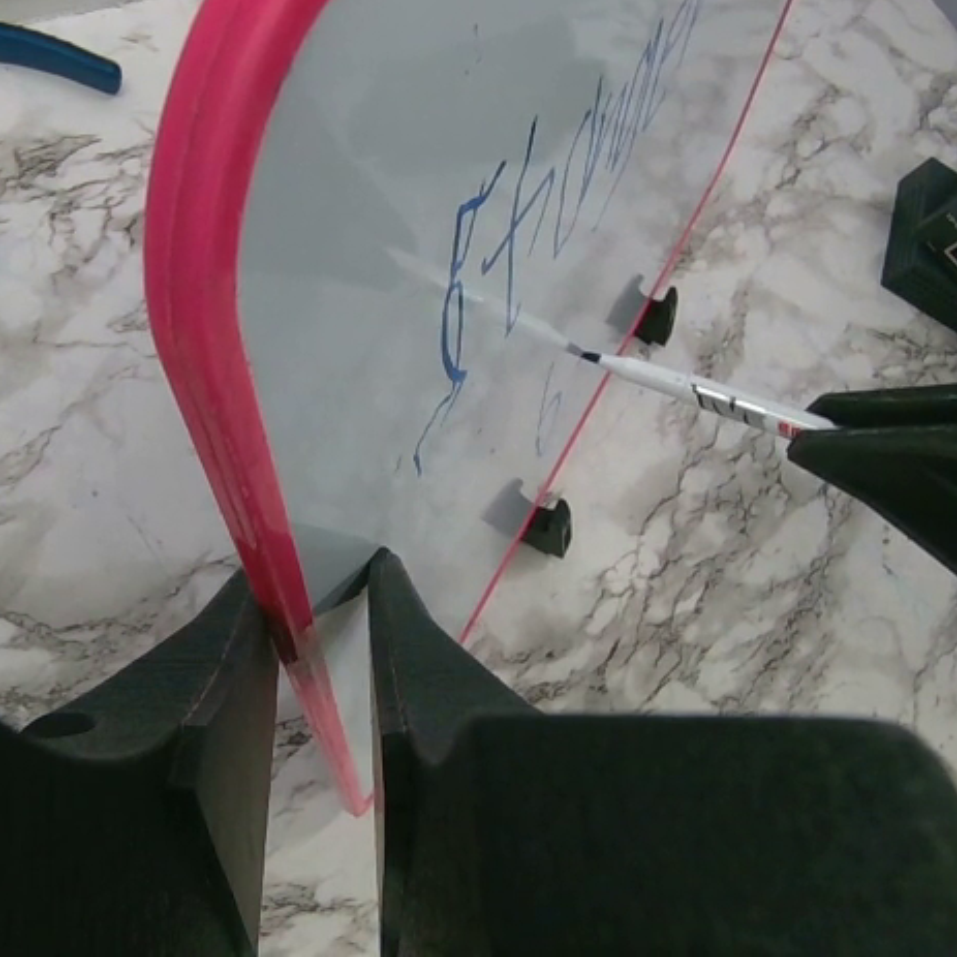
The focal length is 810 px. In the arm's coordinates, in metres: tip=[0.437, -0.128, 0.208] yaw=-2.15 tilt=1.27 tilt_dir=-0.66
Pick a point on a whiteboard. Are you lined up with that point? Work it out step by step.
Whiteboard: pixel (484, 141)
Going straight down, the gripper lands at: (323, 573)
Offset right in the image ≈ 0.004 m
Offset up in the image ≈ 0.040 m
Image right, in the arm's axes = (cos(yaw), sin(yaw)) = (cos(-2.15), sin(-2.15)) = (-0.547, -0.837)
Image up, in the arm's axes = (-sin(yaw), cos(yaw)) = (0.837, -0.547)
Move = offset right × image right + offset up × image up = 0.004 × (-0.547, -0.837) + 0.040 × (0.837, -0.547) = (0.031, -0.025) m
Goal = tip + move = (0.437, -0.128) + (0.031, -0.025) = (0.468, -0.153) m
Length of the move = √(0.031² + (-0.025)²) = 0.040 m
Lined up (within 0.02 m)? 0.040 ≥ 0.02, so no
